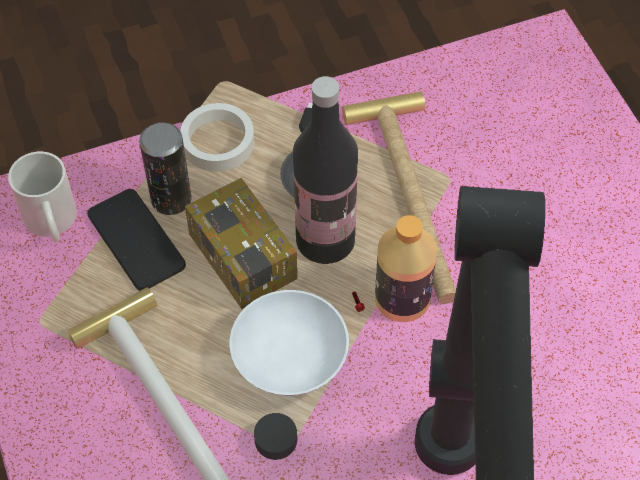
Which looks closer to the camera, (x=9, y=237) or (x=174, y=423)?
(x=174, y=423)

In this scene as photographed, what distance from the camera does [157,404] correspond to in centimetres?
151.1

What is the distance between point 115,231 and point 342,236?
0.296 meters

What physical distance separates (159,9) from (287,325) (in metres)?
1.600

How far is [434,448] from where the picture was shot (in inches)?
57.56

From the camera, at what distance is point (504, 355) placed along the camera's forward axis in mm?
1002

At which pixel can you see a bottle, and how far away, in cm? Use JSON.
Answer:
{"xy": [325, 180], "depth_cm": 148.7}

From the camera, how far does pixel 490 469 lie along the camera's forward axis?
1.004 m

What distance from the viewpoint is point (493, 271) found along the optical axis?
1005mm

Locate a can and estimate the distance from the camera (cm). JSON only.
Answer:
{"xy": [165, 168], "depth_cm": 159.0}

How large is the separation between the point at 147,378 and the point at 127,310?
0.319ft

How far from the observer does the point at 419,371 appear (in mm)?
1555

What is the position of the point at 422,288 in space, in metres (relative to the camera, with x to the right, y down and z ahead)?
(0.122, 0.058, 1.535)

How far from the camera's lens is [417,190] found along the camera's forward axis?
1.670 m

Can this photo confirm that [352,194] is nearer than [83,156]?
Yes

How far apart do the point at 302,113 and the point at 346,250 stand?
0.240m

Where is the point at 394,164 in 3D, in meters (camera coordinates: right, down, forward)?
(0.098, -0.099, 1.702)

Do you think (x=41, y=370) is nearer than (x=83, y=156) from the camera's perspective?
Yes

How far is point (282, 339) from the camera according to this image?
5.165 ft
